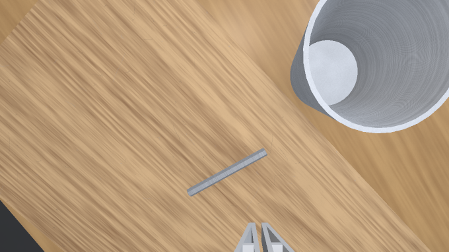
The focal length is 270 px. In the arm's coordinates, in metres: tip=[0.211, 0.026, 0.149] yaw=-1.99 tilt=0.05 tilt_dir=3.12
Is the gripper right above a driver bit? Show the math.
Driver bit: at (226, 172)
Spot straight below the gripper: (248, 179)
Error right in the image ~ -0.020 m
Error up in the image ~ 0.009 m
Image right, in the arm's axes = (cos(yaw), sin(yaw)) = (cos(-1.99), sin(-1.99)) = (-0.407, -0.913)
Image up, in the arm's axes = (-sin(yaw), cos(yaw)) = (0.913, -0.407)
Move = error right * image right + error up * image up = -0.020 * (-0.407, -0.913) + 0.009 * (0.913, -0.407) = (0.016, 0.015) m
Goal = tip + move = (0.211, 0.026) + (0.016, 0.015) = (0.227, 0.041) m
Length of the move = sqrt(0.016**2 + 0.015**2) = 0.022 m
Lined up (within 0.02 m)? 0.022 >= 0.02, so no
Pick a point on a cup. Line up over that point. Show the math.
Cup: at (381, 50)
Spot straight below the gripper: (248, 179)
Error right in the image ~ 0.102 m
Error up in the image ~ 0.110 m
Image right, in the arm's axes = (cos(yaw), sin(yaw)) = (cos(-1.99), sin(-1.99)) = (-0.407, -0.913)
Image up, in the arm's axes = (-sin(yaw), cos(yaw)) = (0.913, -0.407)
Move = error right * image right + error up * image up = 0.102 * (-0.407, -0.913) + 0.110 * (0.913, -0.407) = (0.059, -0.138) m
Goal = tip + move = (0.211, 0.026) + (0.059, -0.138) = (0.270, -0.112) m
Length of the move = sqrt(0.059**2 + (-0.138)**2) = 0.150 m
Lined up before the move (within 0.02 m)? 0.150 >= 0.02, so no
